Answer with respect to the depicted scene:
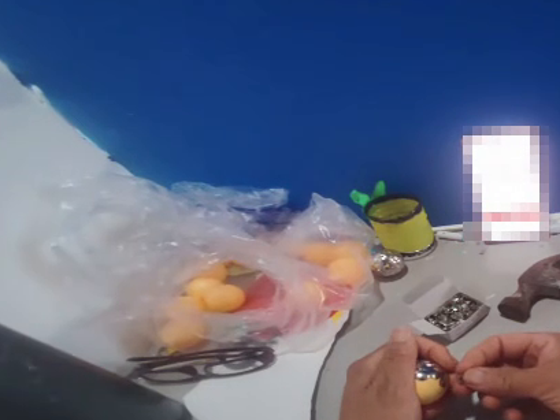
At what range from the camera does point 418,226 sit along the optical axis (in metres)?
0.48

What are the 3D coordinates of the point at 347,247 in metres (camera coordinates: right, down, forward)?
(0.068, 0.052, 0.485)

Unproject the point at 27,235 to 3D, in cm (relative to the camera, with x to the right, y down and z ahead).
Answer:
(-19.9, 3.6, 49.4)

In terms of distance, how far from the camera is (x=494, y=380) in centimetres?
22.9

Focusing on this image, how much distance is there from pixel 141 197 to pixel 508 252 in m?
0.38

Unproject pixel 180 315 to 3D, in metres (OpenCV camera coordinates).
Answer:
(-0.098, 0.147, 0.512)

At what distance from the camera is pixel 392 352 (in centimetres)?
26.8

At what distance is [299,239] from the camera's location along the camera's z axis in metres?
0.50

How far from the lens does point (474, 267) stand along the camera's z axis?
1.427 ft

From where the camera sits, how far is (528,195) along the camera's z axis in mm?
430

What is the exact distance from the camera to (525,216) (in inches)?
16.79

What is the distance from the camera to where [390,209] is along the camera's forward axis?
0.50 metres

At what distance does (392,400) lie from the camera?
235mm

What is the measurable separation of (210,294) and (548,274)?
372 millimetres
